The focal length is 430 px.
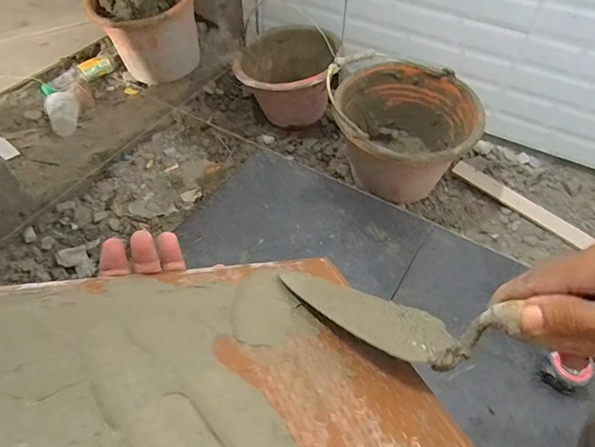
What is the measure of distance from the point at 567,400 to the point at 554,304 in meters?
0.426

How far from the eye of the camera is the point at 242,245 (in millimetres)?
782

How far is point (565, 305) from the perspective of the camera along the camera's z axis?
0.273 metres

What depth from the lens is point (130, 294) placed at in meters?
0.336

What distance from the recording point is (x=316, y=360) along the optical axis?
33.0 cm

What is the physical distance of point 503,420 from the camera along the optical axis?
0.603m

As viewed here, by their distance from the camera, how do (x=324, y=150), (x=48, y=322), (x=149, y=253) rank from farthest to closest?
(x=324, y=150) > (x=149, y=253) > (x=48, y=322)

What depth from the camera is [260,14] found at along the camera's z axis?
3.824 feet

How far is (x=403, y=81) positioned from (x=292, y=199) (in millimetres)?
360

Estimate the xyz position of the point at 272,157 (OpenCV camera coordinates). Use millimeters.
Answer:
(-54, -142, 936)

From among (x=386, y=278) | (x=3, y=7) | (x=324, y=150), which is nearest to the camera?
(x=386, y=278)

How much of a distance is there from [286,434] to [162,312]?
12.9 cm

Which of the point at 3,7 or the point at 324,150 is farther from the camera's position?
the point at 3,7

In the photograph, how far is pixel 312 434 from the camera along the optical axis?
276 mm

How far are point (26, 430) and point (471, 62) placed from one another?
1.034 metres

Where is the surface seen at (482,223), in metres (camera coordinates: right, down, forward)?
(0.394, 0.001, 0.919)

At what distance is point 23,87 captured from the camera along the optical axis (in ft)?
3.433

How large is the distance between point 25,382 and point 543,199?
3.338 ft

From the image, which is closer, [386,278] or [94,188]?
[386,278]

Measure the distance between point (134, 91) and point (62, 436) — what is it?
1037 mm

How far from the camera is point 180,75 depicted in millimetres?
1124

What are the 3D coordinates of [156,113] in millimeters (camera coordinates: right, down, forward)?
(-343, -267, 1050)

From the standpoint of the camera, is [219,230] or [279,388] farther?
[219,230]
